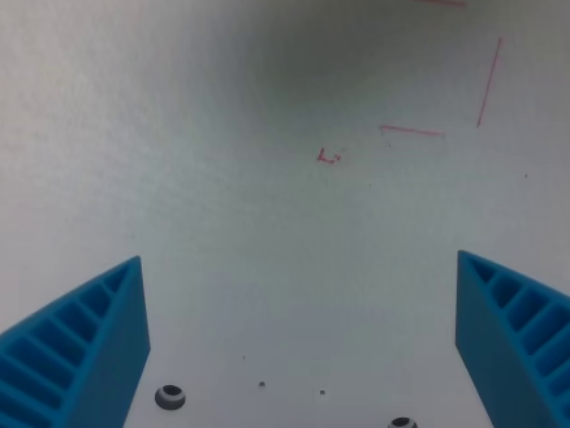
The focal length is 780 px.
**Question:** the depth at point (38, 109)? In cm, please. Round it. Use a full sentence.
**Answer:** Relative to the camera, point (38, 109) sits at a depth of 40 cm.

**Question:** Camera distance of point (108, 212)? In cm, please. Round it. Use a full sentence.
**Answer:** The distance between the lens and point (108, 212) is 43 cm.

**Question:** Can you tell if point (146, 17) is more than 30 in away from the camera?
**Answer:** nope

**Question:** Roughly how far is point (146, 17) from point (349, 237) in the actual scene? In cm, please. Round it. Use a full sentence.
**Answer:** The distance from point (146, 17) to point (349, 237) is 16 cm.

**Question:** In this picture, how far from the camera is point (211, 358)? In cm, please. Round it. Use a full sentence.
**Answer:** Looking through the camera, point (211, 358) is about 46 cm away.

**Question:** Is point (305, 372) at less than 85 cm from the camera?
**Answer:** yep

